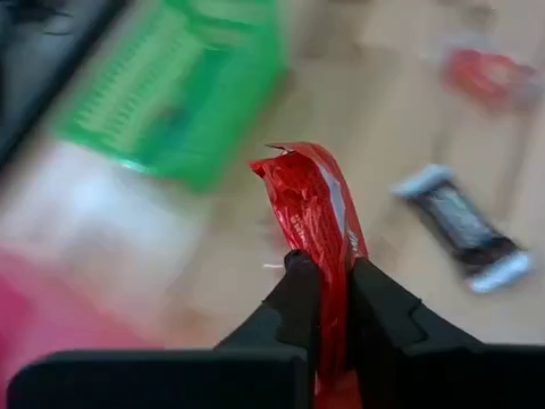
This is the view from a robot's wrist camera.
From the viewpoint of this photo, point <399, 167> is 21.9 centimetres away.
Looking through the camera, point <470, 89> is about 22.4 centimetres away.
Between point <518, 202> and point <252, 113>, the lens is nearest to point <518, 202>.
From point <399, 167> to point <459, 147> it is 3.7 centimetres.
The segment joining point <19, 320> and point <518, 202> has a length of 33.5 centimetres.
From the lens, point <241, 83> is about 24.1 centimetres away.
